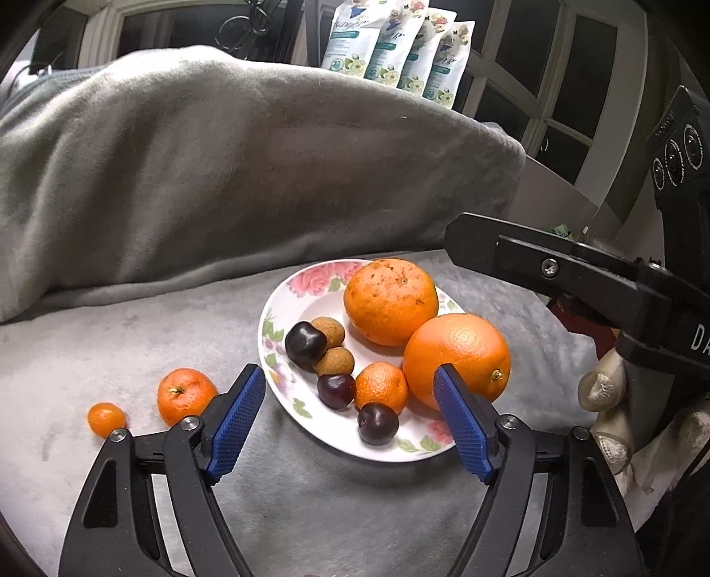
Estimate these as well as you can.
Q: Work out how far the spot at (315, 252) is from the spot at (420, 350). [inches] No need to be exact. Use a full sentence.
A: The spot at (420, 350) lies at a distance from the spot at (315, 252) of about 7 inches.
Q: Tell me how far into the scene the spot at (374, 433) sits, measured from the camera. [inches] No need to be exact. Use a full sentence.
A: The z-distance from the camera to the spot at (374, 433) is 5 inches.
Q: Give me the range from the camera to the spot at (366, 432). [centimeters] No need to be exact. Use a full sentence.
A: The camera is separated from the spot at (366, 432) by 13 centimeters.
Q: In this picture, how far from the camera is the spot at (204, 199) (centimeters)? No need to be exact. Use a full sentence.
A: The estimated depth of the spot at (204, 199) from the camera is 19 centimeters.
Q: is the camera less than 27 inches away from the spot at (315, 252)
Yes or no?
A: yes
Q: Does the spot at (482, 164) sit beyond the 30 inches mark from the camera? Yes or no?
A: no
